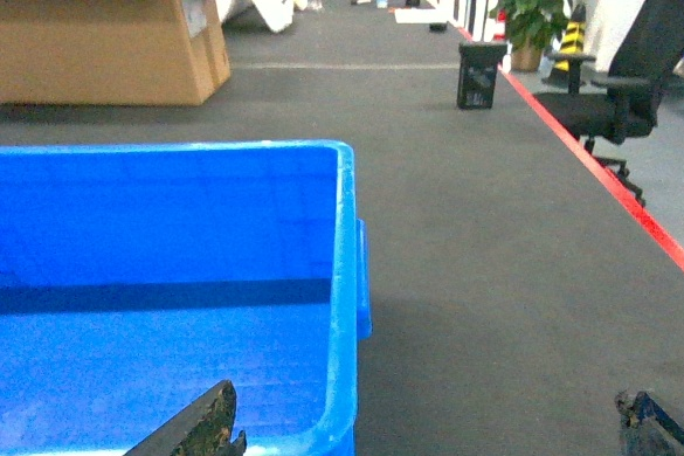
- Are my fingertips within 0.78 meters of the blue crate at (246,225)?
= Yes
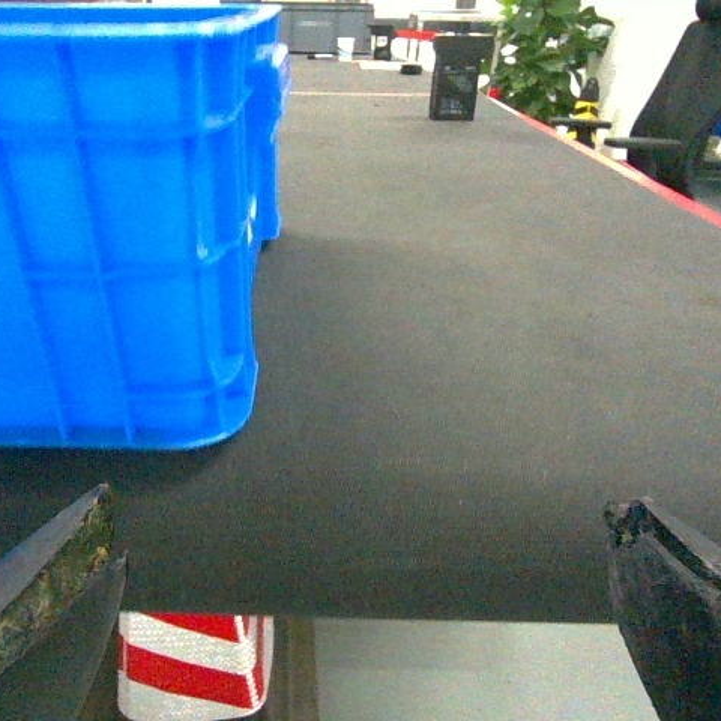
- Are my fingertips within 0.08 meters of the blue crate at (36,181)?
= No
